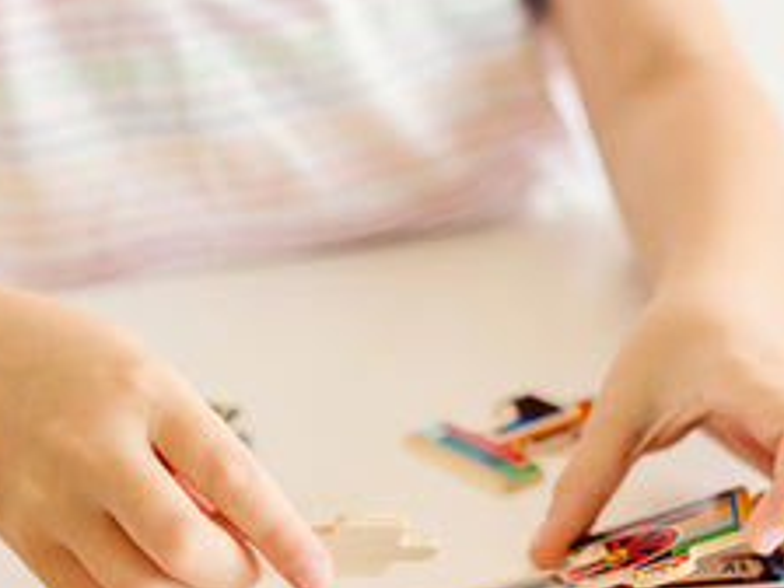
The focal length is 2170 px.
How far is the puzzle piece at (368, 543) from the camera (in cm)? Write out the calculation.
Edges: (323, 547), (436, 547)
True size ~ 4.0 cm
Size in pixels = 436 - 323 = 113 px
Depth = focal length * true size / size in pixels = 2170 * 4.0 / 113 = 76.8 cm
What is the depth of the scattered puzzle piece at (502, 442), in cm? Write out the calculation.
Edges: (428, 453), (589, 400)
True size ~ 6.8 cm
Size in pixels = sqrt((589 - 428)**2 + (453 - 400)**2) = 169 px
Depth = focal length * true size / size in pixels = 2170 * 6.8 / 169 = 87.3 cm
